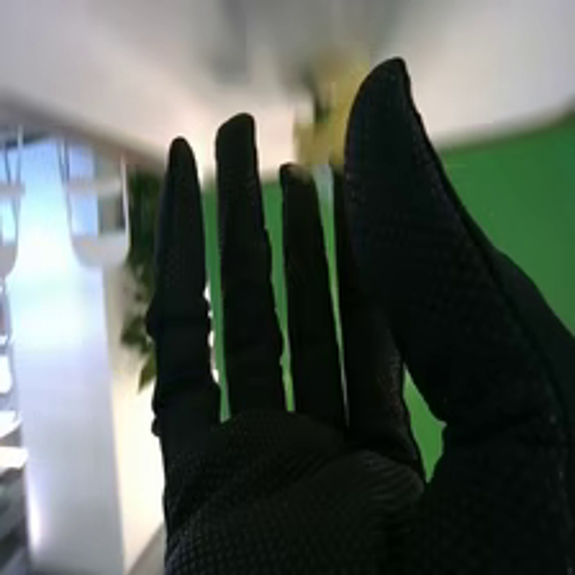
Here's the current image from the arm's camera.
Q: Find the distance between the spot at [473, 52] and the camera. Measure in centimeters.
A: 13.6 cm.
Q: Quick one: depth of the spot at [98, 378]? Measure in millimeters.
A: 2544 mm.
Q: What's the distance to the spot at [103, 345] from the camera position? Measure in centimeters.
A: 253.0 cm.
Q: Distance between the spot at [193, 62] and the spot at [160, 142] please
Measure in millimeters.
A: 79 mm.
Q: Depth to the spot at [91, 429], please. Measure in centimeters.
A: 257.4 cm.
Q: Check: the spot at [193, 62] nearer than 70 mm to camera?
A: No.
